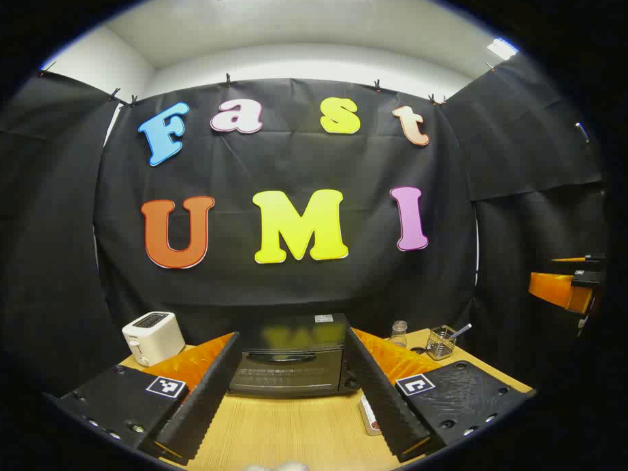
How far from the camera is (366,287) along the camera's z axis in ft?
2.65

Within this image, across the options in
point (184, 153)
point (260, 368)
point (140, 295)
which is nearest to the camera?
point (260, 368)

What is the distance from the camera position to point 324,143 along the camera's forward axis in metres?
0.84

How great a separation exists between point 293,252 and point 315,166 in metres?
0.40

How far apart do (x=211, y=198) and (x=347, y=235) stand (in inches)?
21.47

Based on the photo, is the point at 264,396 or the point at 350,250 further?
the point at 350,250

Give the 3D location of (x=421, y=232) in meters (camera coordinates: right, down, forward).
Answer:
(0.464, -0.018, 0.855)

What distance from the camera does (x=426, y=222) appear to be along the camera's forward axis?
0.87 m

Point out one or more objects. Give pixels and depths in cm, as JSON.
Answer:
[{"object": "black electric oven", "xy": [290, 356], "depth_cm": 36.6}, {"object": "white toaster", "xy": [153, 337], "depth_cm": 42.8}]

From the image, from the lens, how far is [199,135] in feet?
2.48

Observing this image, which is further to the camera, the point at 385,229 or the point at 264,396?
the point at 385,229

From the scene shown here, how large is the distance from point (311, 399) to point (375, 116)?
125.3 cm

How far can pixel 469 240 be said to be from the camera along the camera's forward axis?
0.90 m

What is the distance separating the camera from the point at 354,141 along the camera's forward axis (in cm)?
85.9

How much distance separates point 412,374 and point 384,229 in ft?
2.64

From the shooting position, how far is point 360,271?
80.8 cm

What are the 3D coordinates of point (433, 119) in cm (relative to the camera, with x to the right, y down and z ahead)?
(69.4, -74.2, 92.4)

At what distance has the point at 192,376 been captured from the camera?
0.07 m
